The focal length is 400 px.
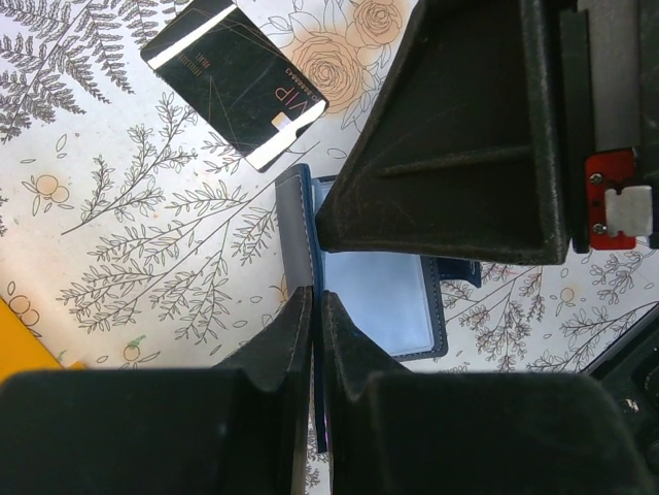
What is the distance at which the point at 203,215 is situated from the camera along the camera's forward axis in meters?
0.210

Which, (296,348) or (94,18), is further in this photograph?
(94,18)

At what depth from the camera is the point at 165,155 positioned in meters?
0.205

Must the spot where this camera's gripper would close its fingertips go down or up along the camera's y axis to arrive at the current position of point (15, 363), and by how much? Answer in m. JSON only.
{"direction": "down", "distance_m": 0.035}

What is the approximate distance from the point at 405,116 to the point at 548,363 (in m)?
0.208

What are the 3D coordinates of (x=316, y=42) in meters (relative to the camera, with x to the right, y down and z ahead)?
(-0.003, -0.111, 0.214)

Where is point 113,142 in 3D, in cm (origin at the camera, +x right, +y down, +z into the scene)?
(-10.5, -5.4, 20.1)

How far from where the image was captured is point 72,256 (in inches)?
7.92

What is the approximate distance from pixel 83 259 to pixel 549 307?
0.264 meters

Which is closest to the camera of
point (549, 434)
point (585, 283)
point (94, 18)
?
point (549, 434)

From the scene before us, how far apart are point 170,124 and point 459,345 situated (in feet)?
0.660

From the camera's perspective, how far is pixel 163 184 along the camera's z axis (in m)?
0.206

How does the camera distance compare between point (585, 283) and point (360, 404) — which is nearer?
point (360, 404)

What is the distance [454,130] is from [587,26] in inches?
1.32

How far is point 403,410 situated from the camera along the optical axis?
0.032 metres

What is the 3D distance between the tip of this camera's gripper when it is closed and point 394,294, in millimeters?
74

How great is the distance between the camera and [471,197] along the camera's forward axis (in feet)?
0.334

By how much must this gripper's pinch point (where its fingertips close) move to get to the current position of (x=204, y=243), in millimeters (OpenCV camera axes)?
(-60, -22, 61)

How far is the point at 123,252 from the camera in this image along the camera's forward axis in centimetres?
20.5

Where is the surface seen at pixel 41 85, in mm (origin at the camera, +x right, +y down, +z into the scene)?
(-137, -81, 195)

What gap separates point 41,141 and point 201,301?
0.363 feet

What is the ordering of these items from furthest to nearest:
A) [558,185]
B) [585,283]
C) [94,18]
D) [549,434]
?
[585,283], [94,18], [558,185], [549,434]

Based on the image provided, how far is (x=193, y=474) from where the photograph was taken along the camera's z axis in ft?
0.094

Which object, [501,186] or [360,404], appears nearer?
[360,404]

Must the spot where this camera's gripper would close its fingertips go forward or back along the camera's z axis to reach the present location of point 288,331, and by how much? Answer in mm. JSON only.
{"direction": "back", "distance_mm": 50}

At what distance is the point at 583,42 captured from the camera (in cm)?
7.4

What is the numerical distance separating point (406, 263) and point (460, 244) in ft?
0.365
